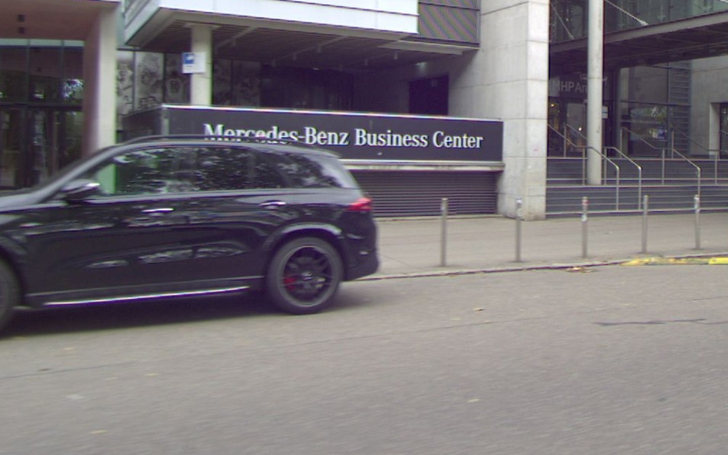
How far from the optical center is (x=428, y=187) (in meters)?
18.3

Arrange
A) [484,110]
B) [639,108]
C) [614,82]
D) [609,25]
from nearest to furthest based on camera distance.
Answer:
[484,110]
[609,25]
[614,82]
[639,108]

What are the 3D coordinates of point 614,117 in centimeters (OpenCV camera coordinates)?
(994, -416, 2868)

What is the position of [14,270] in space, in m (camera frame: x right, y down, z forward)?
(-3.06, 0.34, 7.17)

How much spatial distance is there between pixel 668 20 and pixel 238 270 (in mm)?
16079

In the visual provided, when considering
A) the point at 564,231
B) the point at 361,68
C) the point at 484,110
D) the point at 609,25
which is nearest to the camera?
the point at 564,231

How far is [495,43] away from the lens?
60.6 feet

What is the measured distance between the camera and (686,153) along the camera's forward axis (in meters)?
24.7

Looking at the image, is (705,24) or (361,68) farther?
(361,68)

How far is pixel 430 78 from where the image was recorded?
22.7 metres

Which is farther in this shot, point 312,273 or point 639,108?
point 639,108

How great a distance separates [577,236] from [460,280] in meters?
5.38

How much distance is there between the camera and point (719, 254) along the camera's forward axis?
1202cm

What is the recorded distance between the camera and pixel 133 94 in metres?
22.3

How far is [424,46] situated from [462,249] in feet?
27.9

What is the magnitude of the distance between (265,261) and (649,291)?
439 cm

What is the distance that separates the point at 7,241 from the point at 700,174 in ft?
71.2

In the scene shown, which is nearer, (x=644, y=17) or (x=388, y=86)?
(x=644, y=17)

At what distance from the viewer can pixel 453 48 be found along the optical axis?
19.7m

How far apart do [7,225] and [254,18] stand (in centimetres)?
1017

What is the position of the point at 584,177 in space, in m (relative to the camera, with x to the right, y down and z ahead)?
(6.26, -1.32, 20.75)

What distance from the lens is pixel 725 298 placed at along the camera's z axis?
26.1ft

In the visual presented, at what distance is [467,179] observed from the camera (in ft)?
61.4
